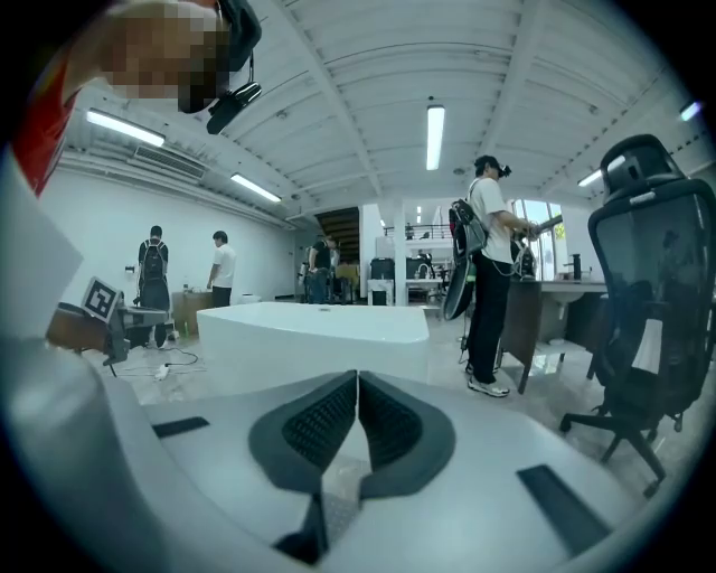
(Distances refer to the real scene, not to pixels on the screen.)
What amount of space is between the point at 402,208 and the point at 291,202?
2738 millimetres

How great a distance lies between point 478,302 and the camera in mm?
1049

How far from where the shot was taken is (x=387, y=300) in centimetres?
320.7

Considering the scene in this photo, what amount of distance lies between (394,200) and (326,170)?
1622 millimetres

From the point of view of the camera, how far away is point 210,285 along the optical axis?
2.272m

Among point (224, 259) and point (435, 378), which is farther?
point (224, 259)

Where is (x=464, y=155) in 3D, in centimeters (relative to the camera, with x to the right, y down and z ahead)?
(180.9, -229.9, 218.4)

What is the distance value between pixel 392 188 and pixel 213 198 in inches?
152.42

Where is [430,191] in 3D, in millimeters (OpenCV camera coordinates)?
(1567, -2150, 3317)

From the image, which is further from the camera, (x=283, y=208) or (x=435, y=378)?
(x=283, y=208)

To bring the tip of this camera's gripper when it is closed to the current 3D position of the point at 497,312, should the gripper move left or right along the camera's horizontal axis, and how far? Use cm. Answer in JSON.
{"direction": "right", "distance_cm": 89.0}

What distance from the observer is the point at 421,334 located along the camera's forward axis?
0.551m

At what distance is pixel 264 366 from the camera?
674mm

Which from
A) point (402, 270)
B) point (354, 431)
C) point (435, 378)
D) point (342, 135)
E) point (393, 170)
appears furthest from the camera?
point (402, 270)

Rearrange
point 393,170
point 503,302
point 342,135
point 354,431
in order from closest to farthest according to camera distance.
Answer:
1. point 354,431
2. point 503,302
3. point 342,135
4. point 393,170

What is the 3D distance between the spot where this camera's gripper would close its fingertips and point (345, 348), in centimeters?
45.9

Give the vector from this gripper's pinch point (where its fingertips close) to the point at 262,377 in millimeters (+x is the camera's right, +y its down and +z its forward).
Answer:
(-461, 377, 581)

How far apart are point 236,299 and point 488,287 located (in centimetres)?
471.1

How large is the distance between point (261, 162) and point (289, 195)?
97.8cm

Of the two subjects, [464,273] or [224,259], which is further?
[224,259]

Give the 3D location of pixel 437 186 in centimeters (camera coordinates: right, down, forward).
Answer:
(174.1, -227.5, 324.3)

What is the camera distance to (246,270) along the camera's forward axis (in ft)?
12.769

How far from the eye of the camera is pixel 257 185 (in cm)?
255.5

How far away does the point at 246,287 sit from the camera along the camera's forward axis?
12.830ft

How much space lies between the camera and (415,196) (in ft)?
11.211

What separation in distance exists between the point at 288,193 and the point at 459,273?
3726mm

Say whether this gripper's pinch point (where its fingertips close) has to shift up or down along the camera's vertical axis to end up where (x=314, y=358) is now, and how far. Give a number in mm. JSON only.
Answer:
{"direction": "down", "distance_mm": 205}
